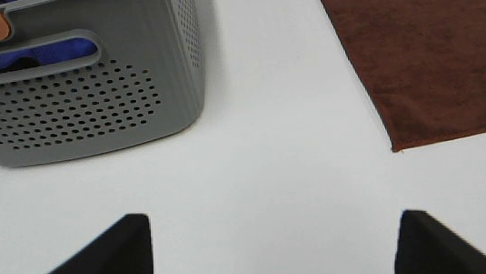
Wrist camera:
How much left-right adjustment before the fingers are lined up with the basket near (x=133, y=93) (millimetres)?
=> 123 millimeters left
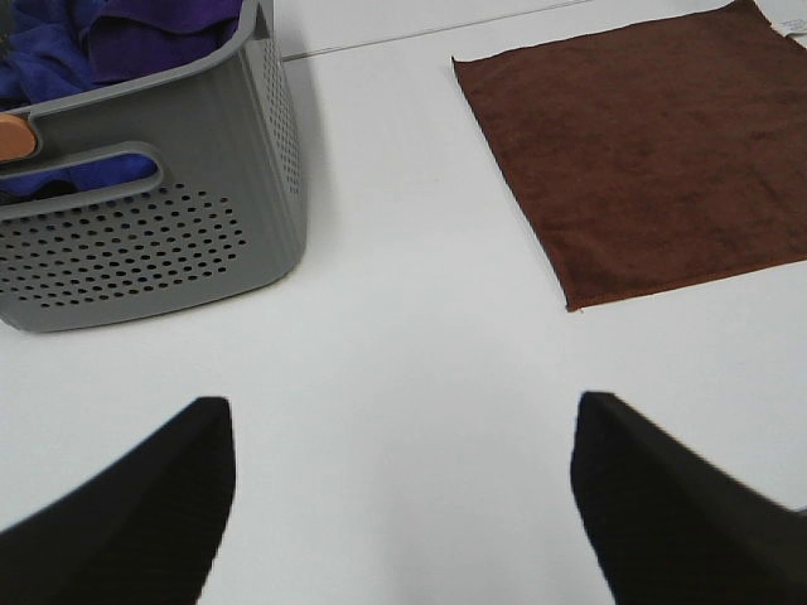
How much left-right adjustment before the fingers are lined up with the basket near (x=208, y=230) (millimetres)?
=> 123 millimeters left
